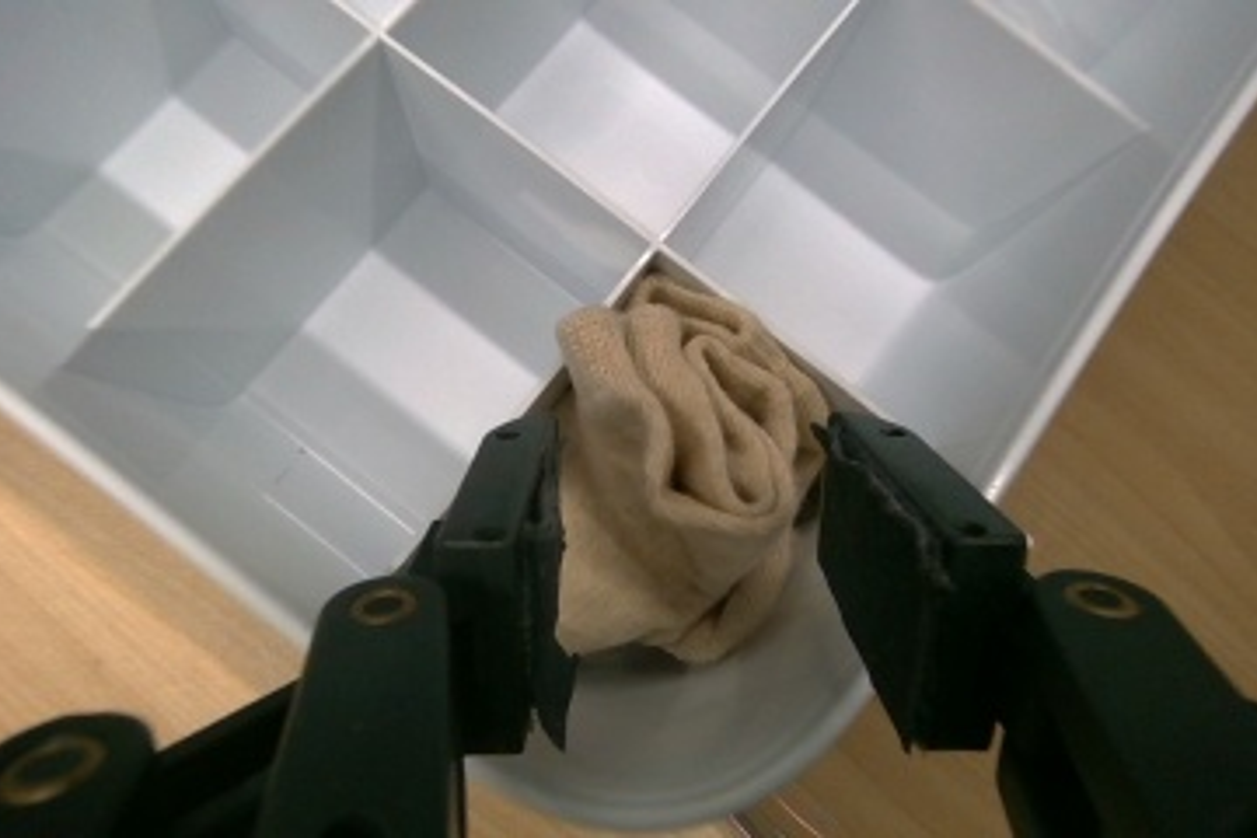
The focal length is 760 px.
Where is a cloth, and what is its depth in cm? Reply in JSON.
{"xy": [693, 410], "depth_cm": 10.1}
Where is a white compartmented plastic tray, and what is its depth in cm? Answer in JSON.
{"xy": [260, 211], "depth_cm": 13.7}
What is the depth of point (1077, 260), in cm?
13.2
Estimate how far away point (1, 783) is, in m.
0.05
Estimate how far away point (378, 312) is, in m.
0.18
